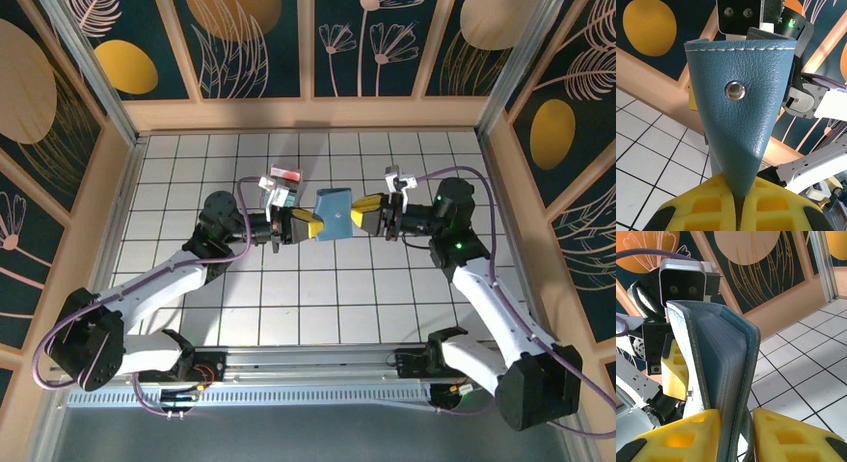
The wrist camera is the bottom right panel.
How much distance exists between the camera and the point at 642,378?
1.562 feet

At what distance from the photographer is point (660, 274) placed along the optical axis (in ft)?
0.56

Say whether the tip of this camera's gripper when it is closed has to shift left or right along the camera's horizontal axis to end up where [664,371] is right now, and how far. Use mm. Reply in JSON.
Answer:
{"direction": "left", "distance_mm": 56}

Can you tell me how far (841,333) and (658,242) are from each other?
67.9cm

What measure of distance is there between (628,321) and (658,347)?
0.604ft

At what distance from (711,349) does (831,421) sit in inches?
15.87

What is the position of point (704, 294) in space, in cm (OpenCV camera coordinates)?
(-2.7, -5.3, 19.2)

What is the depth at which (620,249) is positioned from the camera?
634mm

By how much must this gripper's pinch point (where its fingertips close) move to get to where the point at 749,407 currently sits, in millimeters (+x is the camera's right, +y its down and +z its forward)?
(49, 131, 425)

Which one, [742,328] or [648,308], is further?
[648,308]

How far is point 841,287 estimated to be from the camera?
0.80 m

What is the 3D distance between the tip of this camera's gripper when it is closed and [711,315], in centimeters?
5.1

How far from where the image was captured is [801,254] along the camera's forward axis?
2.547 ft

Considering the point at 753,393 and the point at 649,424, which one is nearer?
the point at 753,393

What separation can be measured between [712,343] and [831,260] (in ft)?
2.88

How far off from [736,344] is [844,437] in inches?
15.07

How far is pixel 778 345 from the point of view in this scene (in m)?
0.70

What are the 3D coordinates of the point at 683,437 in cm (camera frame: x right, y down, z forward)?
(-1.8, 3.4, 7.1)

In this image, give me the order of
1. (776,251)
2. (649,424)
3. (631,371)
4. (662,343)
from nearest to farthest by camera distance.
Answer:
1. (662,343)
2. (631,371)
3. (649,424)
4. (776,251)

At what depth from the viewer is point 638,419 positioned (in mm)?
726

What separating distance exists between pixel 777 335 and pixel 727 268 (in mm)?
328

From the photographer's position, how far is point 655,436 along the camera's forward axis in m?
0.06

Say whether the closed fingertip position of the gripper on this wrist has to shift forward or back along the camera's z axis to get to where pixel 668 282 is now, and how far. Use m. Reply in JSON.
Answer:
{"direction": "forward", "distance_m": 0.085}

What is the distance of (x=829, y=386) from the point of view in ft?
1.49

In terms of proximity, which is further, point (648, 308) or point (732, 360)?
point (648, 308)

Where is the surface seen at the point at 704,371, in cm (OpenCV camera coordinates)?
(-1.2, 1.1, 8.5)

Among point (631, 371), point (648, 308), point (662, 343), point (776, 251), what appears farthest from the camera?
point (776, 251)
